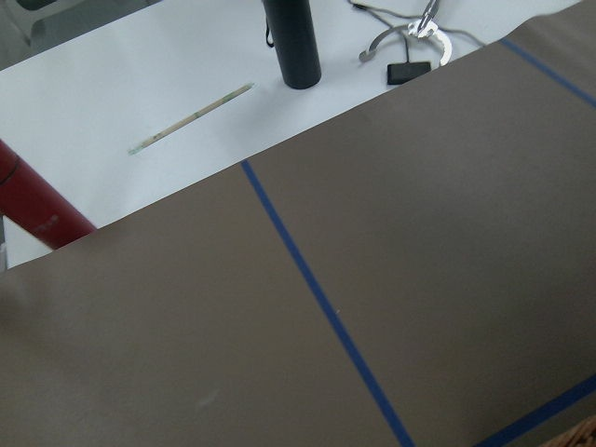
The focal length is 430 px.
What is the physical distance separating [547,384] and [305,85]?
44.8cm

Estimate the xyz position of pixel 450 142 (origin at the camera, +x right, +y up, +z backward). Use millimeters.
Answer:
(162, 89, -461)

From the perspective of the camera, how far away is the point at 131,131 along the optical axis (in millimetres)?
669

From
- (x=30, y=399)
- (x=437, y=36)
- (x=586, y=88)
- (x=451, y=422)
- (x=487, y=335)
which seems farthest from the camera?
(x=437, y=36)

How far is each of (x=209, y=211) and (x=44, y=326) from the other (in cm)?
20.5

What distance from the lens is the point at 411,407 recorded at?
34.4 centimetres

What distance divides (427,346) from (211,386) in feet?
0.63

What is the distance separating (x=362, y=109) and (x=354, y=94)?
0.04m

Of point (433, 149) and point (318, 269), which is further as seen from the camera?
point (433, 149)

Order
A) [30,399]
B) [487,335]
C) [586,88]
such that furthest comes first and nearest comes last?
[586,88]
[30,399]
[487,335]

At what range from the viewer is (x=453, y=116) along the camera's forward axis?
47.3 centimetres

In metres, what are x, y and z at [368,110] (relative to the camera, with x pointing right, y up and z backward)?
(0.082, 0.136, -0.509)

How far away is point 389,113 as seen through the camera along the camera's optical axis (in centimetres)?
49.9

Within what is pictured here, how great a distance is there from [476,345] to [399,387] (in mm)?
73

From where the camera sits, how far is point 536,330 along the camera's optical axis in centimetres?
35.4

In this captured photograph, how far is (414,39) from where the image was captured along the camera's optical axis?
1.821ft

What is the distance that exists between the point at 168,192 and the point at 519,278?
1.361ft

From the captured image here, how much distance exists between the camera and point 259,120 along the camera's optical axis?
578mm

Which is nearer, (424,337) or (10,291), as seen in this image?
(424,337)

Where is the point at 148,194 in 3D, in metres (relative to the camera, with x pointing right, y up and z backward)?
(-0.198, 0.041, -0.570)

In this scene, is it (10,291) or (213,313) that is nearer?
(213,313)

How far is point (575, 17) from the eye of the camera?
0.49 metres

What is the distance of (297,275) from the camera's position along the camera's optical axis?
42.6 centimetres
